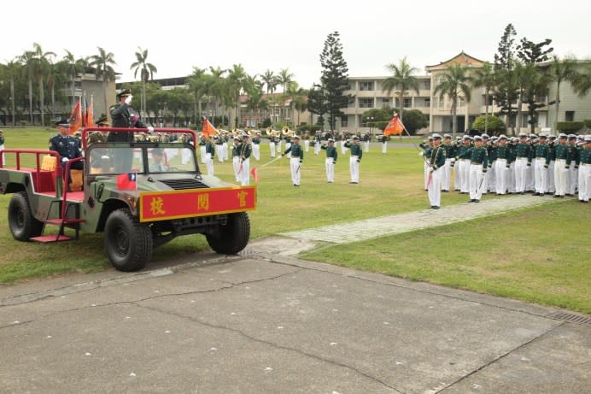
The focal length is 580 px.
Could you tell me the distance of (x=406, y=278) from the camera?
7992 millimetres

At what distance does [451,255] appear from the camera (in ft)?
31.1

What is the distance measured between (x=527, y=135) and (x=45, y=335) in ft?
57.5

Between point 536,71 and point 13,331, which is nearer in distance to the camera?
point 13,331

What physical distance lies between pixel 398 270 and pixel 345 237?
2.66 m

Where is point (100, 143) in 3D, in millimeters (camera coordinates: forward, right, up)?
(8719, -2954, 814)

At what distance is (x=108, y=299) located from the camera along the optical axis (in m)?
6.82

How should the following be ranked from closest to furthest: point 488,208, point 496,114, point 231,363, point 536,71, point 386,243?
point 231,363 < point 386,243 < point 488,208 < point 536,71 < point 496,114

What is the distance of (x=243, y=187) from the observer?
8.94 meters

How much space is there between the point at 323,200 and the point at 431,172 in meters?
3.32

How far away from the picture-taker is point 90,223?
8562 mm

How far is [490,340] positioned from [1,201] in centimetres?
1437

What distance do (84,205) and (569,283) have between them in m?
6.97

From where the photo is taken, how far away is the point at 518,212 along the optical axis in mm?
14172

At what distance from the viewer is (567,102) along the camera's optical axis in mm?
62594

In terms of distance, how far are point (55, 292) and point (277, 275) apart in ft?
9.49

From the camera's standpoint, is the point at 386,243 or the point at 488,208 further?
the point at 488,208

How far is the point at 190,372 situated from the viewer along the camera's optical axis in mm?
4707

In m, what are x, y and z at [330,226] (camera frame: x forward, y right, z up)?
(12.12, 0.75, -0.63)

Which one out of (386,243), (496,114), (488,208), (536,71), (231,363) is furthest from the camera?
(496,114)

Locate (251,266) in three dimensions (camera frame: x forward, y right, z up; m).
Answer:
(8.70, -0.66, -1.05)

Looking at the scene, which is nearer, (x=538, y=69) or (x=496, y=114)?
(x=538, y=69)

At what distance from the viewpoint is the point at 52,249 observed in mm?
9648
